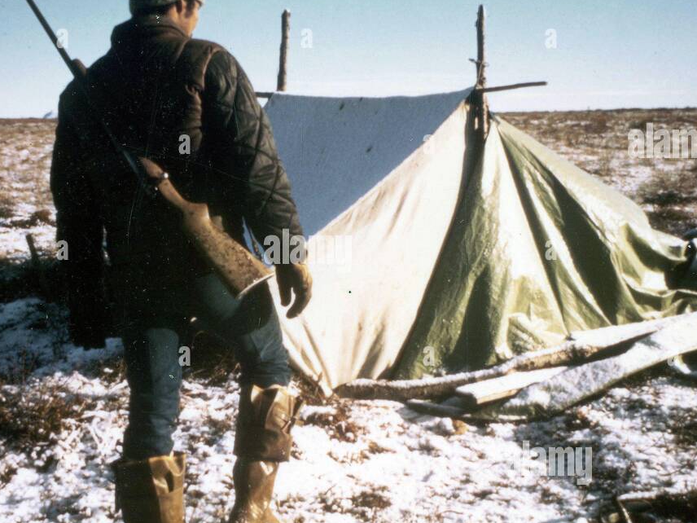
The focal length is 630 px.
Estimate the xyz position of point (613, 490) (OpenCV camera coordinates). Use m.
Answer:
(1.31, 1.14, 3.18)

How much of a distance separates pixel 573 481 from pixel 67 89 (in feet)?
9.77

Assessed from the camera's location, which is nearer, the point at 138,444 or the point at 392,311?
the point at 138,444

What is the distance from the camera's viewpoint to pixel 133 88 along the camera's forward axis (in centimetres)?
208

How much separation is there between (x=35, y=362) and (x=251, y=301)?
10.2ft

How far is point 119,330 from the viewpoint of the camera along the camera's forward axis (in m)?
2.25

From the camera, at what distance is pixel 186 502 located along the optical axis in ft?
9.47

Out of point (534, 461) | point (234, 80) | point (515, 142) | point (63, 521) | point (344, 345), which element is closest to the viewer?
point (234, 80)

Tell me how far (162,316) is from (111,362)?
259cm

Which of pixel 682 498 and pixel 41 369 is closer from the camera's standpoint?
pixel 682 498

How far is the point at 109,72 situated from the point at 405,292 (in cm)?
272

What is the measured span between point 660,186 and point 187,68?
10302mm

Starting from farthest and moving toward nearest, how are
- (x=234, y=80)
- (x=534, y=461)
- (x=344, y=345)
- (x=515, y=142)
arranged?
(x=515, y=142) > (x=344, y=345) > (x=534, y=461) > (x=234, y=80)

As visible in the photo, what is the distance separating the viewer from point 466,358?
4341 mm

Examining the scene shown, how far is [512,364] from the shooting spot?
419 cm

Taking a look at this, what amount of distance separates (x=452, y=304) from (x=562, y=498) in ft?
5.21

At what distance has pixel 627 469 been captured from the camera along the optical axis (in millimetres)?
3332

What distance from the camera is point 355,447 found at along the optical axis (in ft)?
11.5

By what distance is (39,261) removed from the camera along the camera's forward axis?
6.02 meters

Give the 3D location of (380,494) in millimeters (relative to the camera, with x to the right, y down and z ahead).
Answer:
(156, 1141, 3061)

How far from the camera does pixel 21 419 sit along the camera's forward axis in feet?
11.7

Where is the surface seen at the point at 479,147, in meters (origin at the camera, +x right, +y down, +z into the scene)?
(0.95, -0.84, 4.75)

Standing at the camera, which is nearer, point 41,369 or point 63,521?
point 63,521
